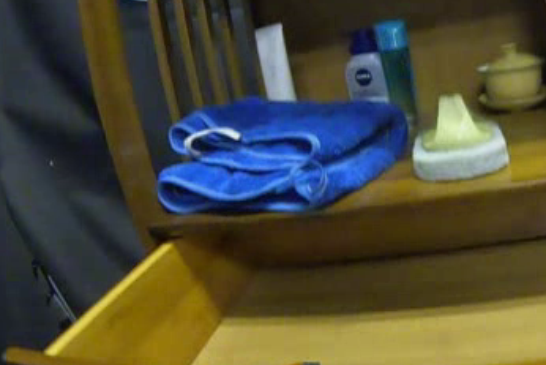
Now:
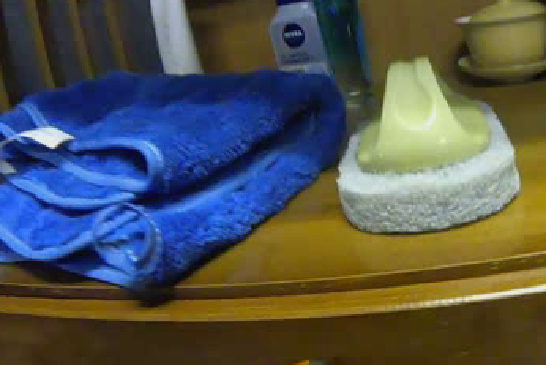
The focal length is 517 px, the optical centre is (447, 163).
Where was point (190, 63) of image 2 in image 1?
[288, 94]
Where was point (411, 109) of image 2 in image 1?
[452, 120]
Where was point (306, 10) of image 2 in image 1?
[373, 59]
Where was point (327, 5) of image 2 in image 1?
[389, 57]
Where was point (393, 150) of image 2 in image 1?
[443, 141]
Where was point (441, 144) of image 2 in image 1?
[469, 137]
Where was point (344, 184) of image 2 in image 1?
[416, 157]
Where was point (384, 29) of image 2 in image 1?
[428, 73]
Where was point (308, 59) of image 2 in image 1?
[375, 94]
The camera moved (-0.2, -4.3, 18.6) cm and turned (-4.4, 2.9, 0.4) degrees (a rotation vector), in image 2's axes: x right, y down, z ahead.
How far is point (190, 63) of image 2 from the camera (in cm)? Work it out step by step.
Same point in image 1: (288, 94)
Lens distortion: too large to triangulate
Depth by eye ≈ 39.8 cm
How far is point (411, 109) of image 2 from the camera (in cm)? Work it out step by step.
Same point in image 1: (452, 120)
Lens distortion: too large to triangulate
Depth by eye ≈ 19.9 cm
